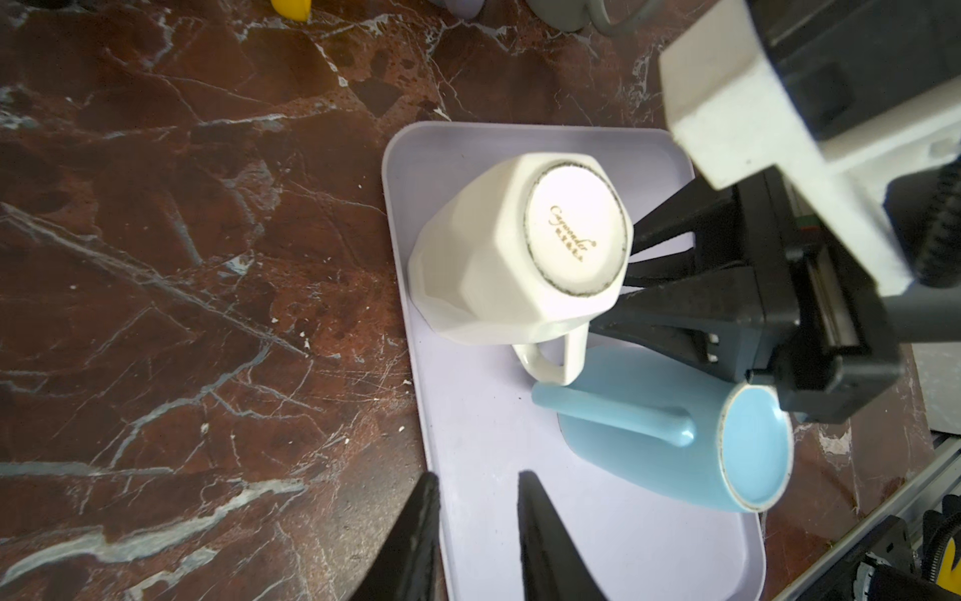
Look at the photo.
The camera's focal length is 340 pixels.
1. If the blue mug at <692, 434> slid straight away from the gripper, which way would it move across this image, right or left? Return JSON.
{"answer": "right"}
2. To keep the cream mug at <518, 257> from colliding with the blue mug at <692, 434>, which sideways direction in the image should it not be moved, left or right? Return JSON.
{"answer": "right"}
